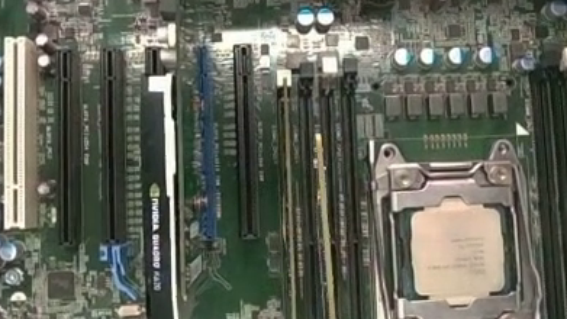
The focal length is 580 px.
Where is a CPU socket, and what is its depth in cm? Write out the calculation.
Location: (456, 274)
Edge pixels: (372, 253), (532, 244)
Span in pixels = √((532 − 372)² + (253 − 244)²) = 160 px
True span ≈ 7.6 cm
Distance = focal length × true span ÷ span in pixels = 580 × 7.6 ÷ 160 = 27.6 cm
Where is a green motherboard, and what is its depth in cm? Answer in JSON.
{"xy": [411, 52], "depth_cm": 27.9}
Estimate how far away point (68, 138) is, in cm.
25.9
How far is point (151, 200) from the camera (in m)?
0.20
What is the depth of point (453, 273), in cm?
26.4
